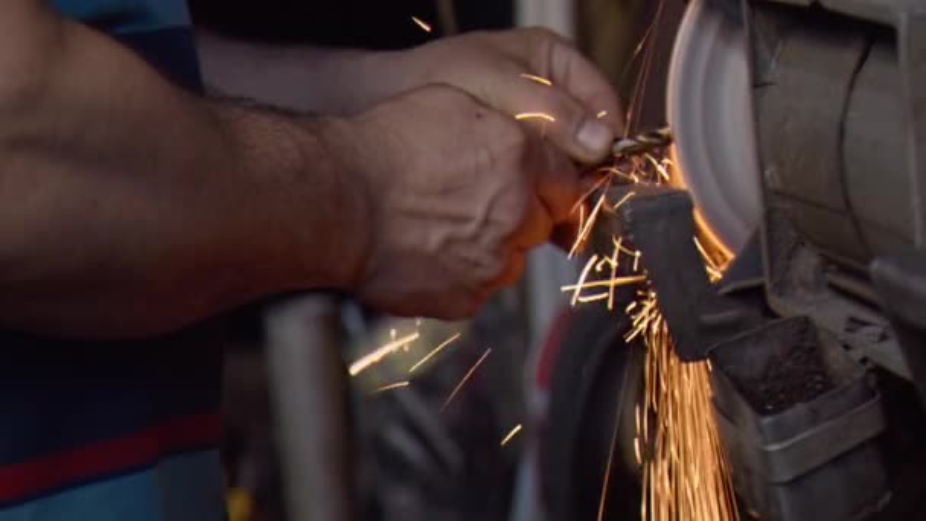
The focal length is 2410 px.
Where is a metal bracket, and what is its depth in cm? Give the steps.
Pixel: (681, 271)
Edge pixels: (640, 188), (715, 343)
Size in pixels = √((715 − 640)² + (343 − 188)²) = 172 px
Real size ≈ 7.3 cm
Distance from the camera = focal length × real size / size in pixels = 2410 × 7.3 / 172 = 102.3 cm
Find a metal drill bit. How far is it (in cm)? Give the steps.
Pixel: (641, 142)
Edge pixels: (611, 151), (670, 134)
Size in pixels = √((670 − 611)² + (151 − 134)²) = 61 px
Real size ≈ 2.9 cm
Distance from the camera = focal length × real size / size in pixels = 2410 × 2.9 / 61 = 114.6 cm
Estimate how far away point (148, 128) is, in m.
0.959
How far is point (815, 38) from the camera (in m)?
0.966
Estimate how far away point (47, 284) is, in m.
0.947
